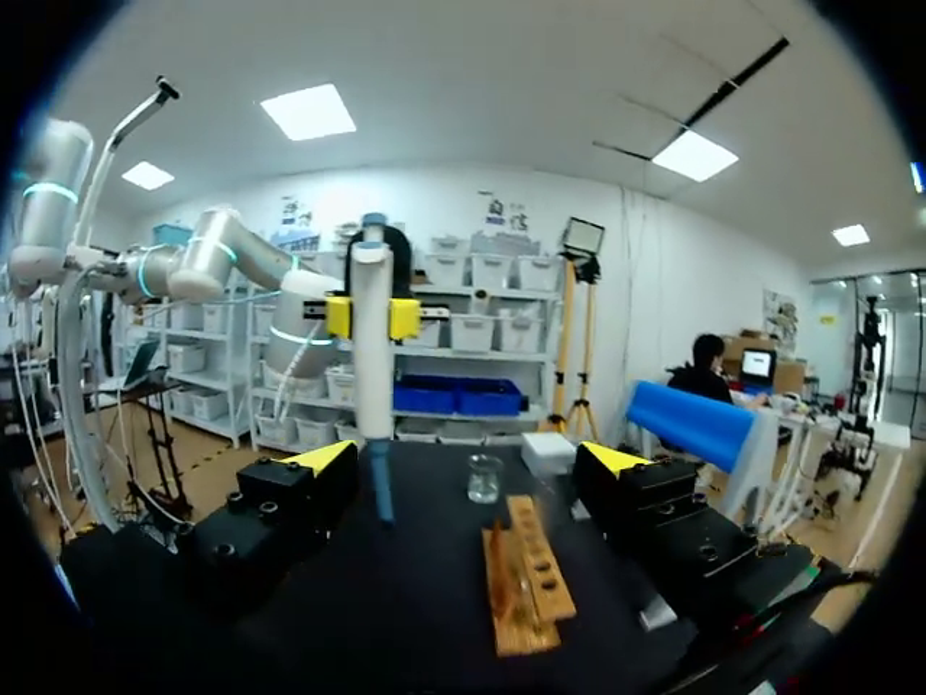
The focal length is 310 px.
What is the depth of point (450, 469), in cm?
67.9
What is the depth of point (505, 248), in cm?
250.1
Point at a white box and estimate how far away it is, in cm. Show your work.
Position in the image: (470, 329)
Opposite edges: (452, 333), (492, 333)
Apparent size = 492 − 452 = 40 px
Physical size ≈ 25.4 cm
Depth = focal length × physical size ÷ apparent size = 310 × 25.4 ÷ 40 = 196.8 cm
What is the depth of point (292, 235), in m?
2.46
